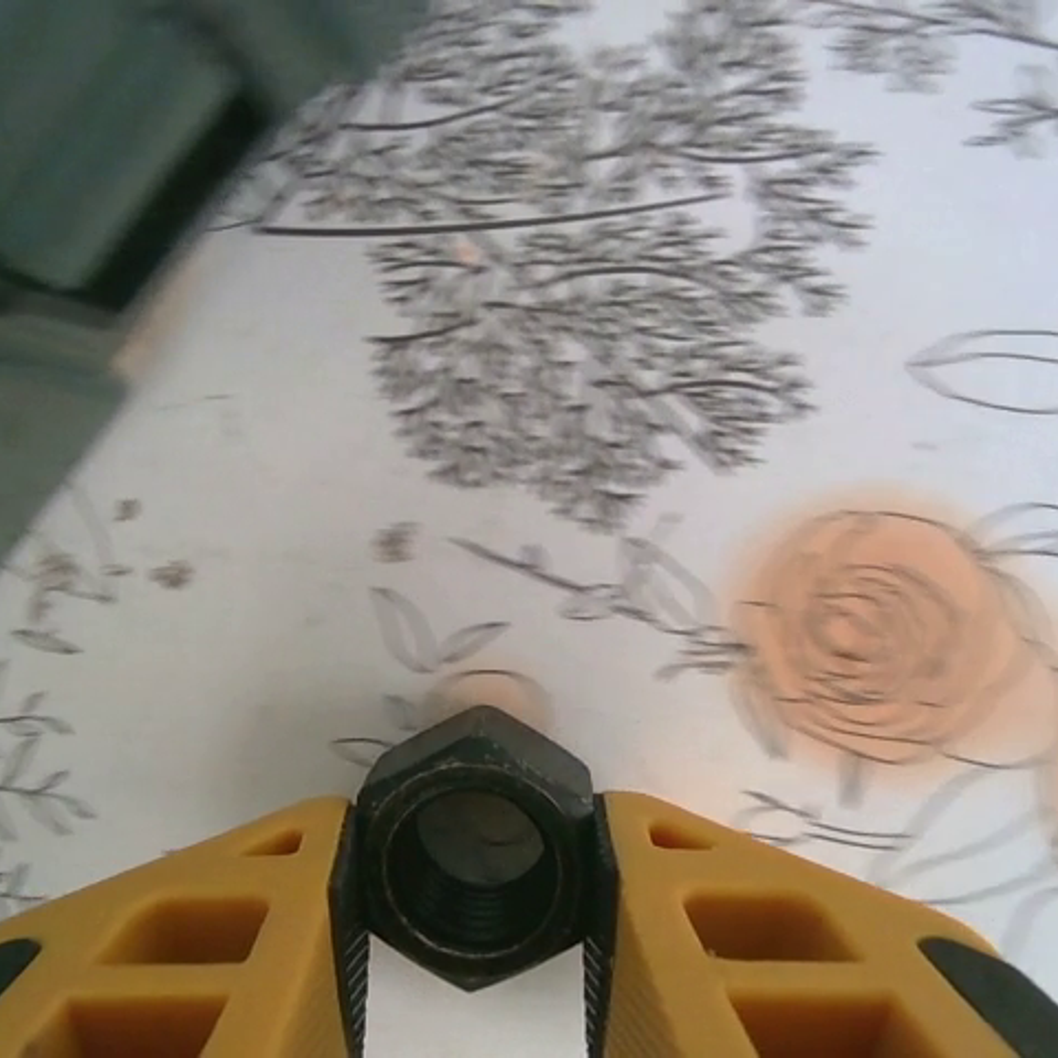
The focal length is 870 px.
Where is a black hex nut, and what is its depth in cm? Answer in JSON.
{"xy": [477, 836], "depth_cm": 9.7}
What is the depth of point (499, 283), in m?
0.093
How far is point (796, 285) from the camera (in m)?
0.090
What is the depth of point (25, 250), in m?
0.061
